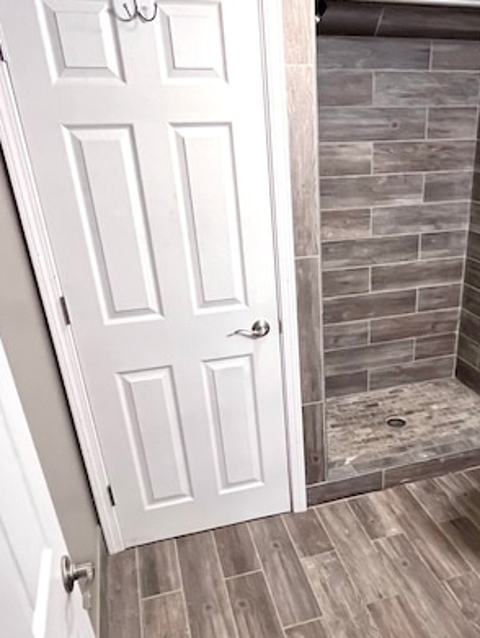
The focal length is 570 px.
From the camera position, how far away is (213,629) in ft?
6.06

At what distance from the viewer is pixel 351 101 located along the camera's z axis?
9.18ft

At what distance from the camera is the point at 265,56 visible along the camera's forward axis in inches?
75.2

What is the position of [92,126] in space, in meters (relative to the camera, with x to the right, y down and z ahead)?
(-0.40, -0.54, 1.90)

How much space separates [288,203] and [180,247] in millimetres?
392

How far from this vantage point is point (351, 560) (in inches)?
80.8

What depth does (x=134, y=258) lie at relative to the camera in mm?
2019

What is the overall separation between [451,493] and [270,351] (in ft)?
3.49

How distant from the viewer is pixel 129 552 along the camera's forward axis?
227 centimetres

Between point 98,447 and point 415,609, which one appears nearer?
point 415,609

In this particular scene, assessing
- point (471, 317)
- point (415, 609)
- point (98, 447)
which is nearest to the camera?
point (415, 609)

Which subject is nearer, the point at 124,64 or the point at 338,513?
the point at 124,64

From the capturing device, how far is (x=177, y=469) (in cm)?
224

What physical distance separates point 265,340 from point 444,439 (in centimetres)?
109

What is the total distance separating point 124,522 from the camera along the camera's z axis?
225 centimetres

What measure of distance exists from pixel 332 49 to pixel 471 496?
6.83 feet

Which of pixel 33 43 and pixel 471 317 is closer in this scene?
pixel 33 43

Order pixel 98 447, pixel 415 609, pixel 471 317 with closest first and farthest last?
pixel 415 609
pixel 98 447
pixel 471 317

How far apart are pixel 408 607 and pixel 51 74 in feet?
6.52

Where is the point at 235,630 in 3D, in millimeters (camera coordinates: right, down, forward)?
(-12, 1063, 1825)

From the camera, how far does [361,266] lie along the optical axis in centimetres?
302

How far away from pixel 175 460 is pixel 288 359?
23.1 inches

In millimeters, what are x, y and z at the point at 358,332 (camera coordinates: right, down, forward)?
(669, 93, 3109)
